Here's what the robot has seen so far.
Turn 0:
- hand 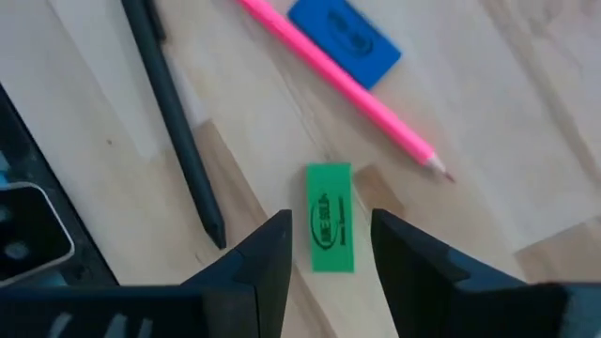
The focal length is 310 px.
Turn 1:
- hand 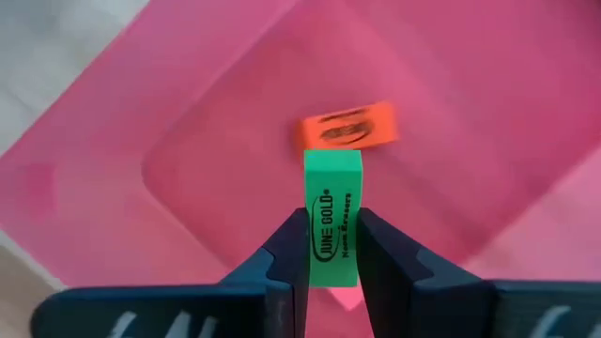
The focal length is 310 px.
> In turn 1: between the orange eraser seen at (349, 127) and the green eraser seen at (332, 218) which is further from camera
The orange eraser
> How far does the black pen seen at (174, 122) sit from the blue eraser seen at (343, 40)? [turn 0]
0.085m
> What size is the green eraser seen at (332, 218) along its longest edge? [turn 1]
0.047m
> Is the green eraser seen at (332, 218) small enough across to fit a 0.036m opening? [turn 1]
Yes
